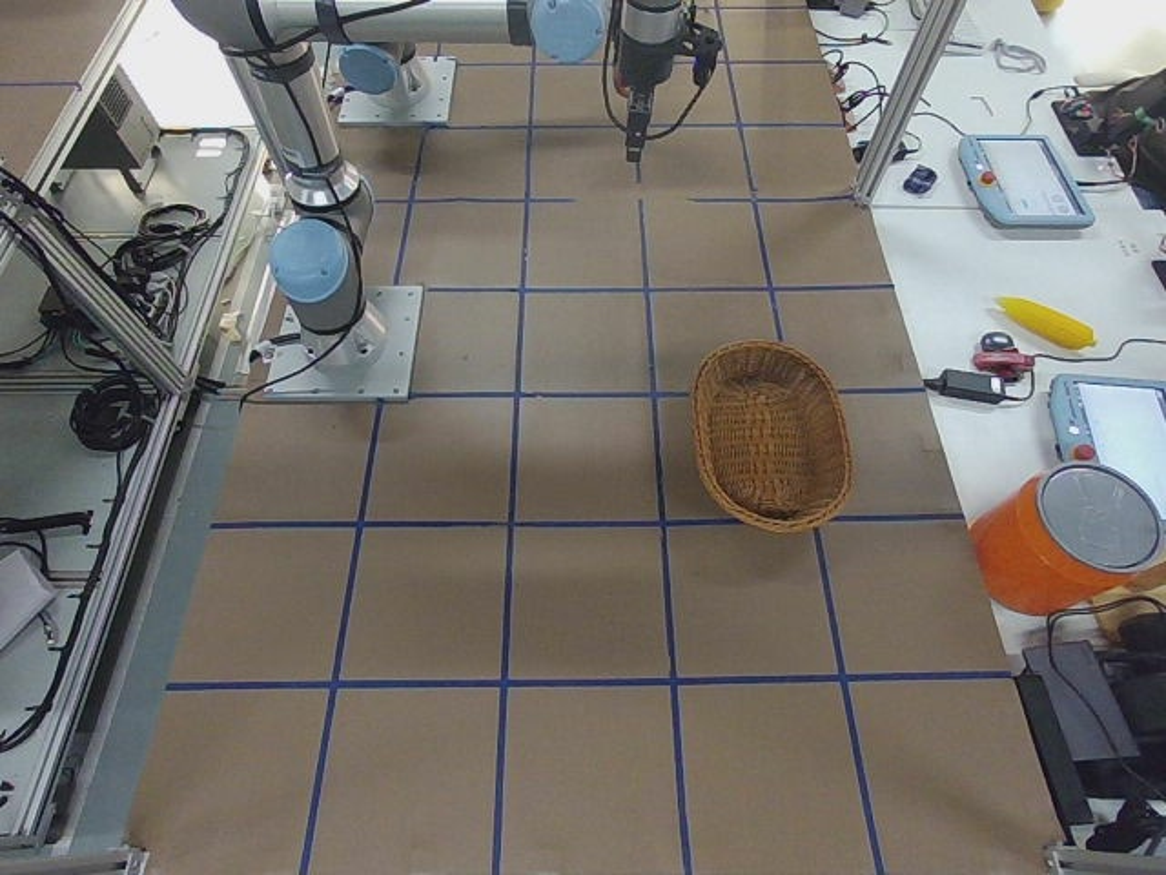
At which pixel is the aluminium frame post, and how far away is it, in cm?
(933, 42), 110.0 cm
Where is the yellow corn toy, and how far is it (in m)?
(1039, 321), 1.308 m
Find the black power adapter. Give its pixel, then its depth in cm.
(953, 380), 126.2 cm
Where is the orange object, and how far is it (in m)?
(1068, 536), 0.912 m
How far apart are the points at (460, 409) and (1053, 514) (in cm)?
91.6
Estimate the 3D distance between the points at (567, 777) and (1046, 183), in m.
1.606
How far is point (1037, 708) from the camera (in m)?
0.920
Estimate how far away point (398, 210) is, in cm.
140.8
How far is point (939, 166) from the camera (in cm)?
158.1
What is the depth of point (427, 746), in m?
0.909
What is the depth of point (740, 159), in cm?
148.8
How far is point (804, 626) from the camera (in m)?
0.981
